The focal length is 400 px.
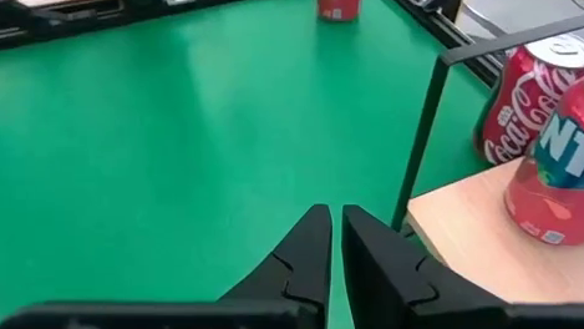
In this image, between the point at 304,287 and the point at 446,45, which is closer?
the point at 304,287

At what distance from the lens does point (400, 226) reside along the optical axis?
332mm

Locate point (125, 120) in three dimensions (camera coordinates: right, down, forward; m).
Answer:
(-0.185, -0.049, 0.449)

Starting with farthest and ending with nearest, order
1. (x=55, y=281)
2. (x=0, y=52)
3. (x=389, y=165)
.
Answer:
(x=0, y=52) → (x=389, y=165) → (x=55, y=281)

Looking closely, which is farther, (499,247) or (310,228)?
(499,247)

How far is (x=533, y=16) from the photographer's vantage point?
218.9cm

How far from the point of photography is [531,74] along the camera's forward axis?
31.7 centimetres

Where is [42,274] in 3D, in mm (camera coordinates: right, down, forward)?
(-202, 89, 332)

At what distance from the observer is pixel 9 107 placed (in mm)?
463

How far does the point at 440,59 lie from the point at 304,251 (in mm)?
179

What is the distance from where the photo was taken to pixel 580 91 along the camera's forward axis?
0.22 metres

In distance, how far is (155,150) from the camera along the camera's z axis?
1.377 feet

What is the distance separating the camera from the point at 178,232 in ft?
1.17

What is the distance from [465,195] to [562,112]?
104 mm

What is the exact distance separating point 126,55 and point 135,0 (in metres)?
0.10

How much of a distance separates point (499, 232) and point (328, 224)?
0.25 m

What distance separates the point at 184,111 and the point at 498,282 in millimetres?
349

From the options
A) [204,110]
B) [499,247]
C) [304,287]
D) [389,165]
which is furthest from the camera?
[204,110]

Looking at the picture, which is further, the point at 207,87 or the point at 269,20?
the point at 269,20

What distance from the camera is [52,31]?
545 millimetres

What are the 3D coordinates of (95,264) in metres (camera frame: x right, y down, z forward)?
(-0.162, 0.082, 0.338)

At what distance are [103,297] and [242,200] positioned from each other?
13.6 cm

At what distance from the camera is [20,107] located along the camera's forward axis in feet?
1.52
